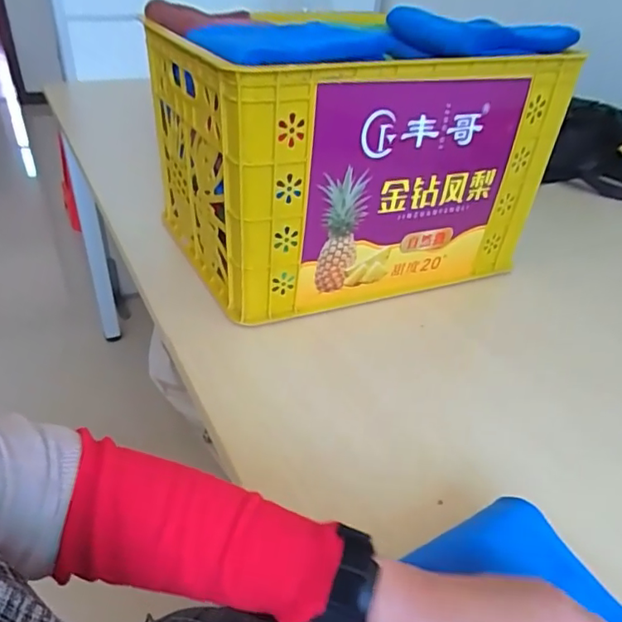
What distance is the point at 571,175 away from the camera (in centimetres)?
135.9

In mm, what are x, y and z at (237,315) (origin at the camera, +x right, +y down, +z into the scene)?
(-97, 8, 706)

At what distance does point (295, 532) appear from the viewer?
11.91 inches

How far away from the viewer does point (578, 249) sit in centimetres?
112.9

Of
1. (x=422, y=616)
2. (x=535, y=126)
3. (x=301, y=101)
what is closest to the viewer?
(x=422, y=616)

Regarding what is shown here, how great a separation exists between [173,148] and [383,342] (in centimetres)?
43.4

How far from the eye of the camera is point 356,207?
69.0cm

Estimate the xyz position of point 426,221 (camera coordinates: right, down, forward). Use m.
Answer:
(0.152, -0.114, 0.760)

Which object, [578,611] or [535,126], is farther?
[535,126]

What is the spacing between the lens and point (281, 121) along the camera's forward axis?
59.5 centimetres

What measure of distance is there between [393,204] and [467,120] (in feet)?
0.42

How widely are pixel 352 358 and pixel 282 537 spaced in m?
0.36

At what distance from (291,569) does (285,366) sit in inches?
14.35

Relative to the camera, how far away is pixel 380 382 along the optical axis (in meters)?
0.63

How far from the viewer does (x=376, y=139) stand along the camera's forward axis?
667 mm

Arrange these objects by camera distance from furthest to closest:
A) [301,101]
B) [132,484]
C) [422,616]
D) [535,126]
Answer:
[535,126]
[301,101]
[132,484]
[422,616]

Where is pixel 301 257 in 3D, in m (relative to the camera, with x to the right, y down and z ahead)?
(-0.013, -0.061, 0.682)

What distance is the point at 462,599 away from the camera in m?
0.28

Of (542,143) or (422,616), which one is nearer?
(422,616)

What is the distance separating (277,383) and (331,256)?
7.19 inches

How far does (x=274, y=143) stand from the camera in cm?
60.5

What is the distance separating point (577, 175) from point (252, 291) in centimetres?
101.6
